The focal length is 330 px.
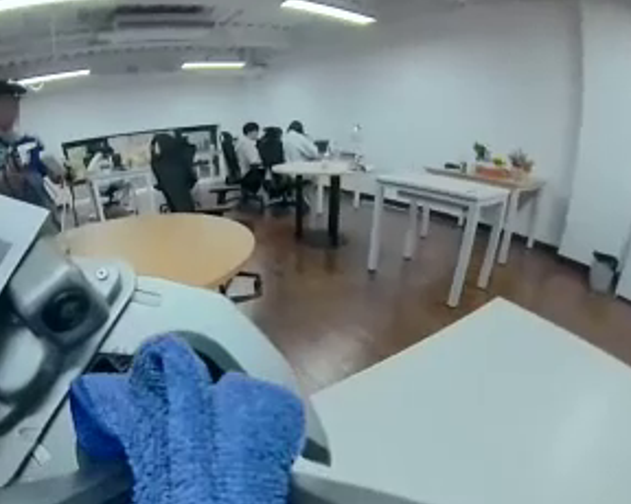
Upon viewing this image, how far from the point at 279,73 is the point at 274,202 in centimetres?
265.1

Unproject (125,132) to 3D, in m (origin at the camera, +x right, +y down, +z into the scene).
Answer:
(-3.121, -2.189, 4.946)

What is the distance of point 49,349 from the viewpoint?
0.080 metres

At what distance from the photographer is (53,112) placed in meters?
4.237

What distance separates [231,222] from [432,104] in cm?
379.5

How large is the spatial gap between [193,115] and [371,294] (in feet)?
15.733

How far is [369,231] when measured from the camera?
3.908m

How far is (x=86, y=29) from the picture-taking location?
3.435 metres

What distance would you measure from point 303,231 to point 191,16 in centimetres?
347.0

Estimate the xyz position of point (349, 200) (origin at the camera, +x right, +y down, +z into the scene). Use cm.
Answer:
(53.1, -79.2, 527.9)

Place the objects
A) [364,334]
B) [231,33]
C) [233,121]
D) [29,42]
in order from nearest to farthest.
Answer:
[364,334]
[29,42]
[231,33]
[233,121]

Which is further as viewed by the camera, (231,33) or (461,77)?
(231,33)

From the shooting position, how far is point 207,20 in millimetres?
4184

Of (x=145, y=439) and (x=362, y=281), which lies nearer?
(x=145, y=439)

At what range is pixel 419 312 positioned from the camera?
2317 millimetres

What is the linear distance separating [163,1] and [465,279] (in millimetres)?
4378

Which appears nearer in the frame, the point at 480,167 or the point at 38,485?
the point at 38,485

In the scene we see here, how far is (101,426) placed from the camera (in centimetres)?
7.1

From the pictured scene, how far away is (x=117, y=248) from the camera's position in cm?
98.7

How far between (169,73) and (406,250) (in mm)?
4919

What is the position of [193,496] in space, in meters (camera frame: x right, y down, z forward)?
(-0.024, 0.056, 0.059)

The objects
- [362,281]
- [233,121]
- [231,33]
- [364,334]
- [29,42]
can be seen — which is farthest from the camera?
[233,121]

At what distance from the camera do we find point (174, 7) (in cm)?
370.6
